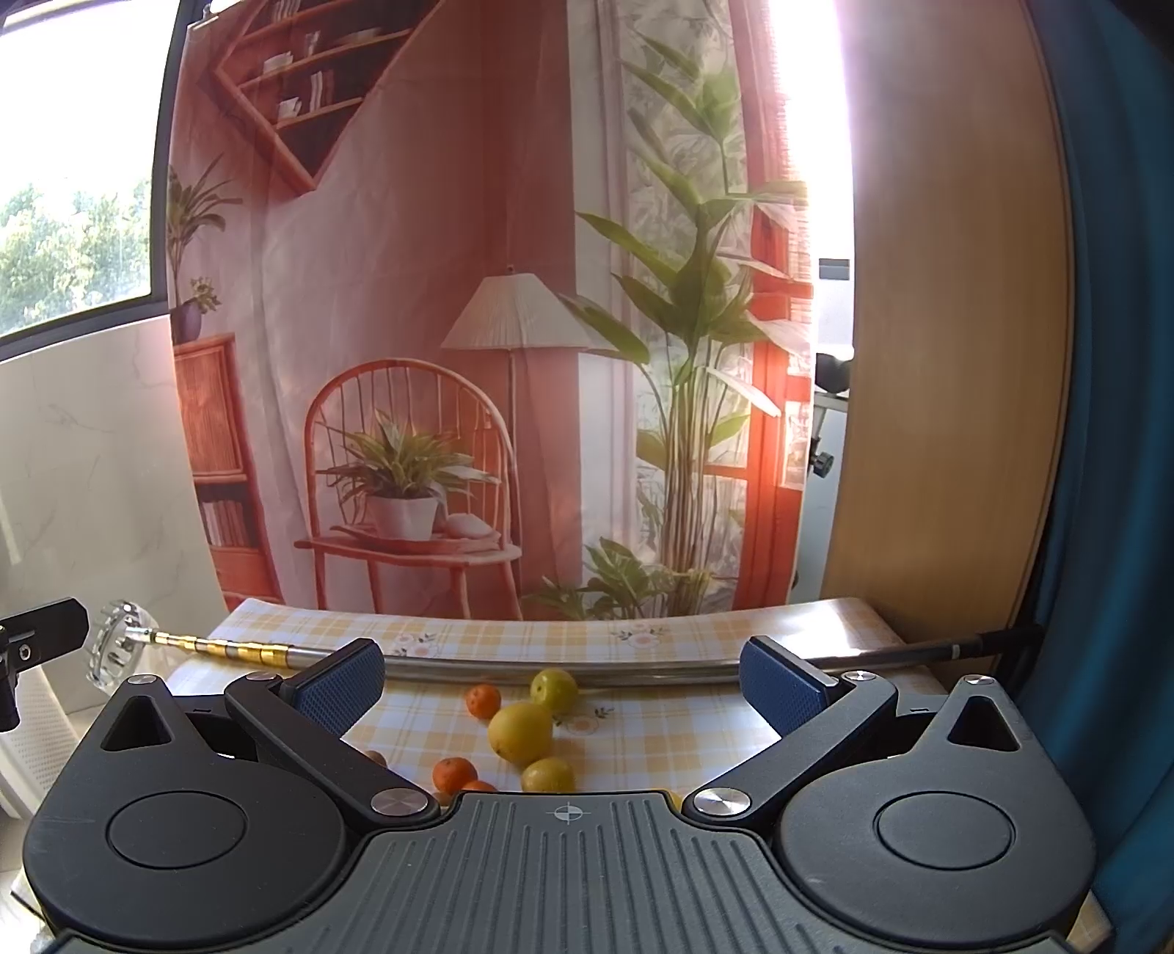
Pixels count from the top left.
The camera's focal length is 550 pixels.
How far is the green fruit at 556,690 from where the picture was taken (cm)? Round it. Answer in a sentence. Relative to the camera, the green fruit at 556,690 sits at a depth of 51 centimetres.
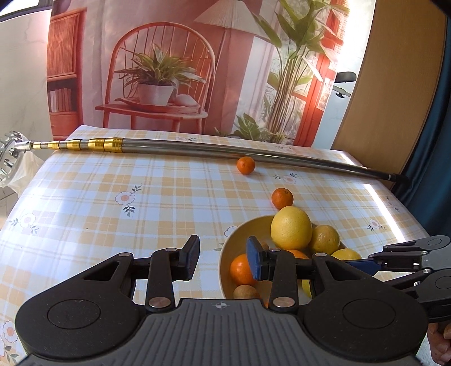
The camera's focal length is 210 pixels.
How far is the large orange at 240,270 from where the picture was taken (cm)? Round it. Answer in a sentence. Relative to the camera, the large orange at 240,270 sits at a depth of 20 centimetres.
